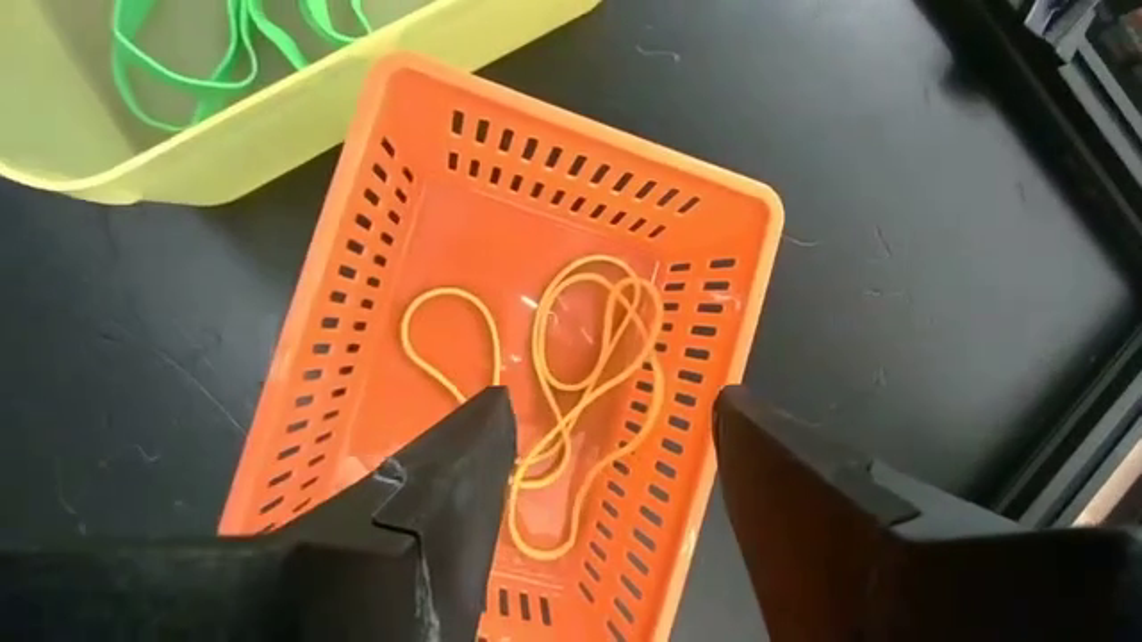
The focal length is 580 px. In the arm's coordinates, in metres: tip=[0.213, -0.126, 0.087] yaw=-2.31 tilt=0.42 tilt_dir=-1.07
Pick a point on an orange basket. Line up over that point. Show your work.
Orange basket: at (534, 364)
Where the gripper would land: (558, 384)
Error right in the picture ≈ -0.009 m
Error up in the picture ≈ 0.007 m
Picture right, in the arm's axes = (cos(yaw), sin(yaw)) = (cos(-2.31), sin(-2.31)) = (-0.674, -0.739)
Picture up, in the arm's axes = (-sin(yaw), cos(yaw)) = (0.739, -0.674)
Move = error right × picture right + error up × picture up = -0.009 × (-0.674, -0.739) + 0.007 × (0.739, -0.674) = (0.011, 0.002) m
Target = tip + move = (0.213, -0.126) + (0.011, 0.002) = (0.224, -0.124) m
Distance to move = √(0.011² + 0.002²) = 0.011 m
Lined up to begin with (within 0.02 m)? 0.011 < 0.02, so yes
